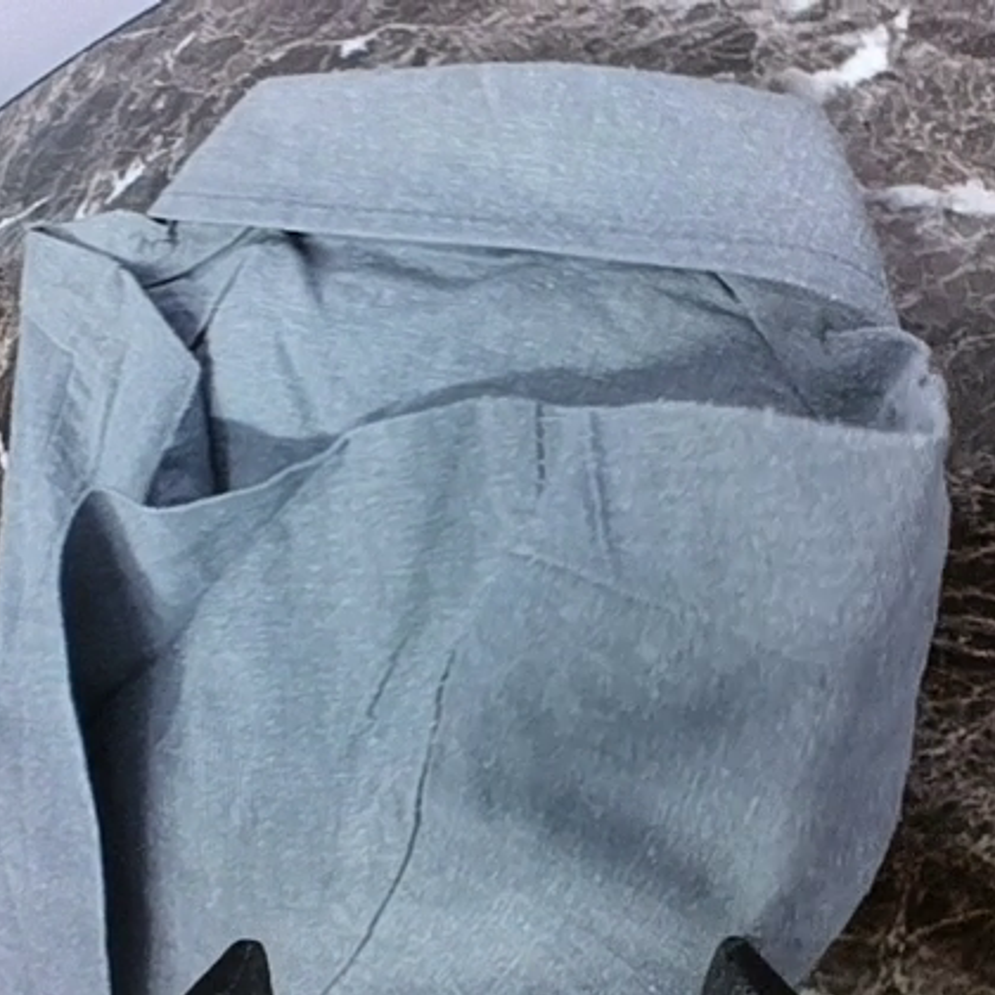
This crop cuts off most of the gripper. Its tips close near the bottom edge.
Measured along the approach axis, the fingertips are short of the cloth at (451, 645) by 0.054 m.
